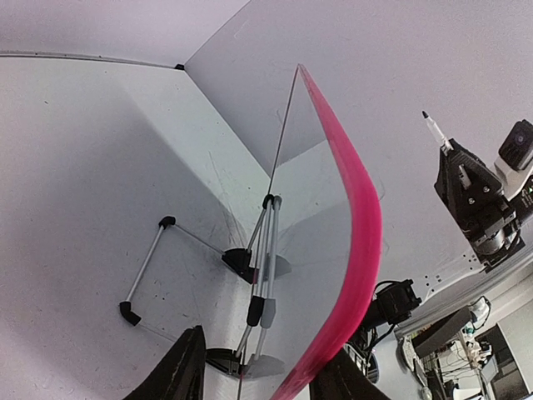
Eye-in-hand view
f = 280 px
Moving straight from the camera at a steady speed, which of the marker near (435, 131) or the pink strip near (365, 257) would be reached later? The marker.
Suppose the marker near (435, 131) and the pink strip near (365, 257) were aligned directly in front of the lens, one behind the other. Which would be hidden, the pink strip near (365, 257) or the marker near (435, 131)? The marker.
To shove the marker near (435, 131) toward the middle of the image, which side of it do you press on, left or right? Right.
